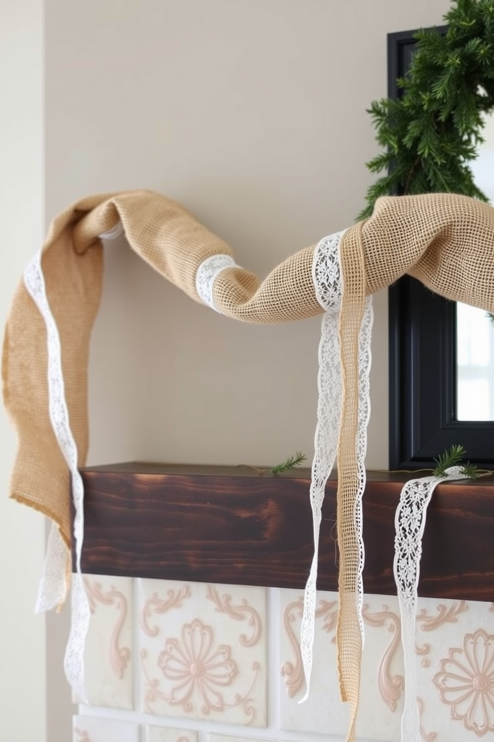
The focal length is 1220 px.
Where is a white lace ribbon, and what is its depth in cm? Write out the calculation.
Location: (68, 451)
Edges: (39, 251), (79, 699)
Apparent size = sqrt((79 - 39)^2 + (699 - 251)^2) = 450 px
Physical size ≈ 54.0 cm
Depth = focal length * physical size / apparent size = 1220 * 54.0 / 450 = 146.4 cm
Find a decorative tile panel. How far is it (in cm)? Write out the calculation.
Location: (203, 652)
Edges: (165, 581), (245, 725)
Apparent size = sqrt((245 - 165)^2 + (725 - 581)^2) = 165 px
Physical size ≈ 19.3 cm
Depth = focal length * physical size / apparent size = 1220 * 19.3 / 165 = 142.7 cm
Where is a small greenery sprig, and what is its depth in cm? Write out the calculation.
Location: (454, 462)
Edges: (434, 459), (476, 466)
Apparent size = sqrt((476 - 434)^2 + (466 - 459)^2) = 43 px
Physical size ≈ 4.7 cm
Depth = focal length * physical size / apparent size = 1220 * 4.7 / 43 = 133.3 cm
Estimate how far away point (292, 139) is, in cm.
148.7
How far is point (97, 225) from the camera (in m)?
1.471
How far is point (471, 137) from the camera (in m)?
1.382
